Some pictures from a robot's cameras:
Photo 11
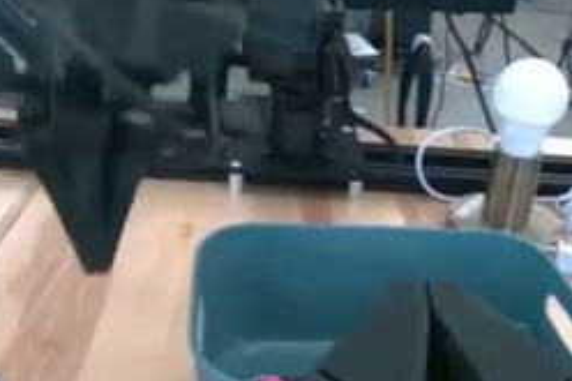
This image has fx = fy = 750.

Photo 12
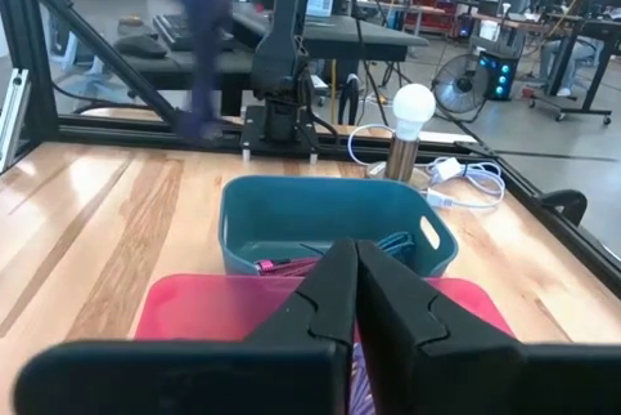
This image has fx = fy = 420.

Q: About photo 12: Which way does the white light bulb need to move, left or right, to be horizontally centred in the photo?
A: left
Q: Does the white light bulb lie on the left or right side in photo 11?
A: right
